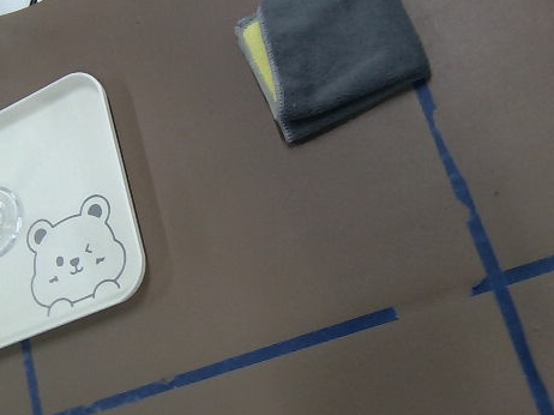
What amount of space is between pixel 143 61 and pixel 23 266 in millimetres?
220

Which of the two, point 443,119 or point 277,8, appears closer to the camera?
point 443,119

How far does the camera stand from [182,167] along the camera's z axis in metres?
0.48

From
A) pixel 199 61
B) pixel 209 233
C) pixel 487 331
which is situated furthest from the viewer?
pixel 199 61

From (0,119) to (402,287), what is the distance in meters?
0.42

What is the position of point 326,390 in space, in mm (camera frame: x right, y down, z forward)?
(37, 135, 406)

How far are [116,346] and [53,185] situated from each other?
0.540 feet

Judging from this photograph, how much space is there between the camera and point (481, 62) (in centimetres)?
41.2

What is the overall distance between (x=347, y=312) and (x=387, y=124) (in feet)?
0.48

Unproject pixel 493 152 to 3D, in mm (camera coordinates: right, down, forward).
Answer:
(154, -39, 398)

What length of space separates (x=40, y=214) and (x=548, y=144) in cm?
43.3

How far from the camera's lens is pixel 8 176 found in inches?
21.13

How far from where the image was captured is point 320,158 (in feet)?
1.44

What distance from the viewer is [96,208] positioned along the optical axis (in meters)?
0.50

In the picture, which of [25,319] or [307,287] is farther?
[25,319]

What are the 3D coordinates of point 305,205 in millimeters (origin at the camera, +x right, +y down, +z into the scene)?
(22, -1, 437)

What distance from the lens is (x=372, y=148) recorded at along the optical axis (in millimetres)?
427

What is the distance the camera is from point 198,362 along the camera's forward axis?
442 millimetres

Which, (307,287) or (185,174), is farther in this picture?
(185,174)

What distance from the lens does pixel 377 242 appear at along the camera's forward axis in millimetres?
413

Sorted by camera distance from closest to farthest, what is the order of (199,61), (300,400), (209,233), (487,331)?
(487,331)
(300,400)
(209,233)
(199,61)

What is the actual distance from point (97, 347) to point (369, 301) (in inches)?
9.38

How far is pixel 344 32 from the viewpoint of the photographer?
1.417 feet
